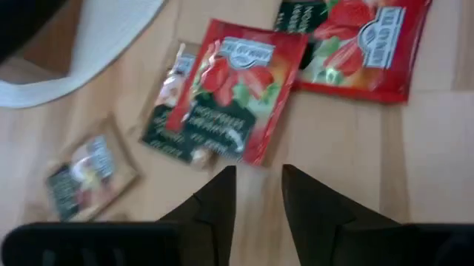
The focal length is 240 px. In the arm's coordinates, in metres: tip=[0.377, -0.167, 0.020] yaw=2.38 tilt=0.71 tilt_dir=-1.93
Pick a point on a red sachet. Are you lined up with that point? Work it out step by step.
Red sachet: at (224, 114)
Where the gripper would land if lowered vertically: (277, 184)
Offset right in the image ≈ -0.025 m
Offset up in the image ≈ 0.039 m
Image right, in the arm's axes = (cos(yaw), sin(yaw)) = (cos(2.38), sin(2.38)) = (-0.724, 0.690)
Image up, in the arm's axes = (-sin(yaw), cos(yaw)) = (-0.690, -0.724)
Move = offset right × image right + offset up × image up = -0.025 × (-0.724, 0.690) + 0.039 × (-0.690, -0.724) = (-0.009, -0.045) m
New position = tip + move = (0.377, -0.167) + (-0.009, -0.045) = (0.368, -0.212) m
Distance to move = √((-0.009)² + (-0.045)²) = 0.046 m
Lined up (within 0.02 m)? 0.046 ≥ 0.02, so no
